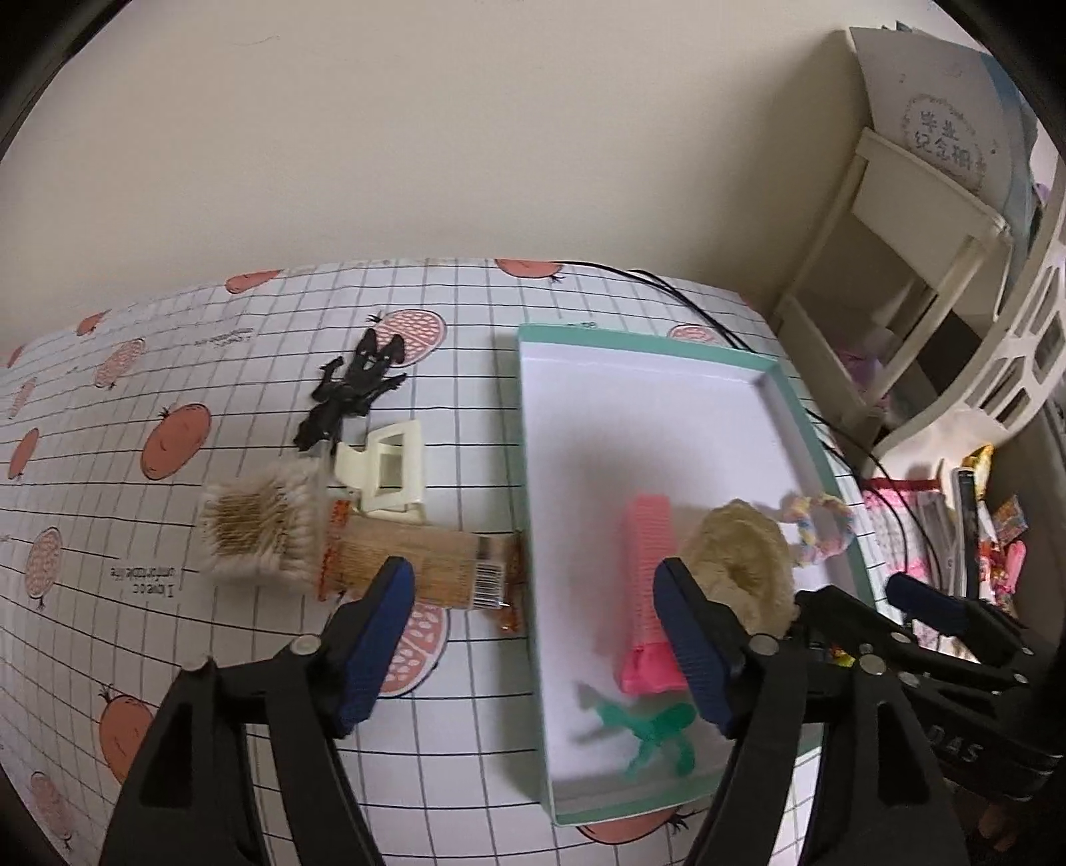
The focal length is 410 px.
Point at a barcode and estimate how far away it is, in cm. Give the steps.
Pixel: (486, 572)
Edge pixels: (487, 607), (491, 561)
Apparent span = √((491 − 487)² + (607 − 561)²) = 46 px
Physical span ≈ 2.1 cm
Depth = focal length × physical span / apparent span = 410 × 2.1 / 46 = 18.7 cm
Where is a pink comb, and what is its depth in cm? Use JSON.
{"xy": [649, 671], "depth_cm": 16.2}
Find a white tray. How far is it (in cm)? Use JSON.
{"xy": [623, 416], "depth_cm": 27.6}
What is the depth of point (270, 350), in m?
0.271
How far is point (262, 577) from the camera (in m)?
0.162
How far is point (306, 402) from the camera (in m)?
0.249
